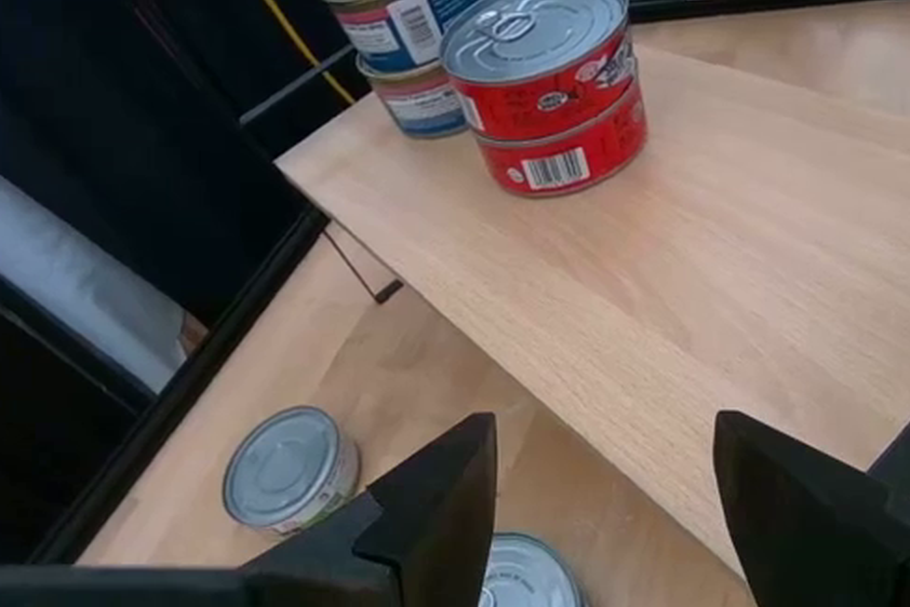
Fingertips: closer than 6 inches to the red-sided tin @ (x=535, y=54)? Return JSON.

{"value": false}

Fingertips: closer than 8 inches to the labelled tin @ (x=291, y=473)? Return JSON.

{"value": false}

